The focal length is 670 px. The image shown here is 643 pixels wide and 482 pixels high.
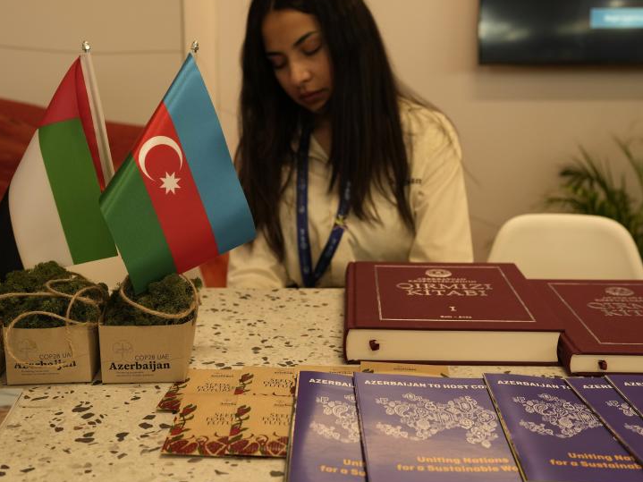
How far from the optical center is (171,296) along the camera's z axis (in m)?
0.88

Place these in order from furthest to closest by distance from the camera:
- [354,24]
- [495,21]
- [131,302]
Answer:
[495,21], [354,24], [131,302]

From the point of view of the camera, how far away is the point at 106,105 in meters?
2.00

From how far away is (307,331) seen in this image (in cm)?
107

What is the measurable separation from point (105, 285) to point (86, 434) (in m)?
0.23

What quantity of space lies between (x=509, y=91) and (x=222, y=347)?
232cm

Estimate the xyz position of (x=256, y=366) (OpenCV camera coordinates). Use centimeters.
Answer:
(-9, 17, 94)

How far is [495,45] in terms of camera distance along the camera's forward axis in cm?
282

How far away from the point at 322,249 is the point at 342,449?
3.56 feet

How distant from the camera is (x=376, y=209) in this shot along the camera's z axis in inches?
68.7

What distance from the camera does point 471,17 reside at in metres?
2.89

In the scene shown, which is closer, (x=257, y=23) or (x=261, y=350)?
(x=261, y=350)

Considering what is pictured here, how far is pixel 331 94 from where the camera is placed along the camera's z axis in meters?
1.75

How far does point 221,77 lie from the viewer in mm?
3027

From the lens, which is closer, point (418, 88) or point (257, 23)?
point (257, 23)

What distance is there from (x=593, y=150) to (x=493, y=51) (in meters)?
0.66

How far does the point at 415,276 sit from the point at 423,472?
0.53 m

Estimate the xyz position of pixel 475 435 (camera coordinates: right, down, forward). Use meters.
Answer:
(0.16, 0.21, 0.72)

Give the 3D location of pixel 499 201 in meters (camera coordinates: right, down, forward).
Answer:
(0.82, -0.18, 3.09)

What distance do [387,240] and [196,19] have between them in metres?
1.14

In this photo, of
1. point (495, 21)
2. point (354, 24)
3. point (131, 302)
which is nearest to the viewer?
point (131, 302)

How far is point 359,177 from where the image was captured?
1723mm
